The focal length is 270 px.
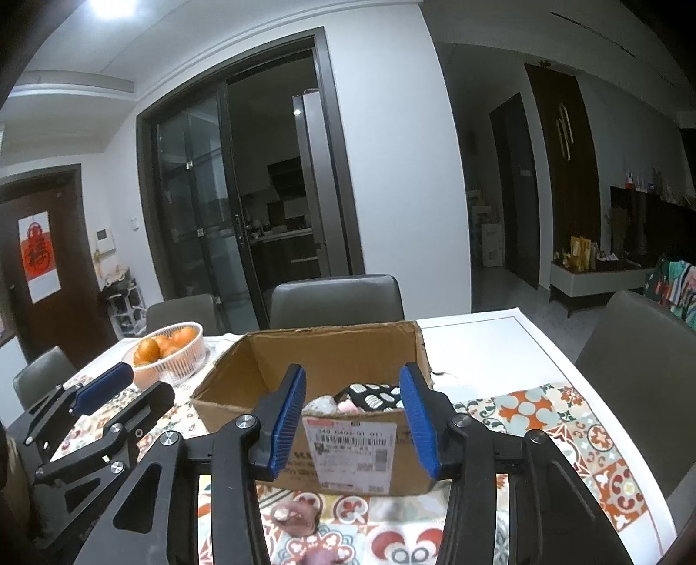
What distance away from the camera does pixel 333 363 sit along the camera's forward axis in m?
0.34

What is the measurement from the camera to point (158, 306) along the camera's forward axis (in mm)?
813

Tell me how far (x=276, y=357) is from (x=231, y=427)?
292 mm

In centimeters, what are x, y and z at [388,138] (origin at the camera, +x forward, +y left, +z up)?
(118.9, -18.6, 82.5)

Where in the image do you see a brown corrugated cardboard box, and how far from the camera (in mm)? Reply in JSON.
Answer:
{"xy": [348, 452], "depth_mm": 207}

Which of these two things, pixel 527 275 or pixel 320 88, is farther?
pixel 527 275

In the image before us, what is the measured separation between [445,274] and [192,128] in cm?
195.3

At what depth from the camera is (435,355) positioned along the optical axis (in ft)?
1.62

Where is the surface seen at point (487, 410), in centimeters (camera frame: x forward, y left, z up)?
(33.3, -19.8, -16.2)

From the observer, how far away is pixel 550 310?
1902 mm

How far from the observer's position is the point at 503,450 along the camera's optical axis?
0.213 feet

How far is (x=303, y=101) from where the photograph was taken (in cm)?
135.2

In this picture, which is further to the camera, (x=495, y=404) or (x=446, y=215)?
(x=446, y=215)

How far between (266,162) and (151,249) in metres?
2.21

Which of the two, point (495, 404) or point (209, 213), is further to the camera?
point (209, 213)

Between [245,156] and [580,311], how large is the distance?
434.5cm

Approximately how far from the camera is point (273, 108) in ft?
7.62

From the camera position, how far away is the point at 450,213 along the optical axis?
128.7 cm
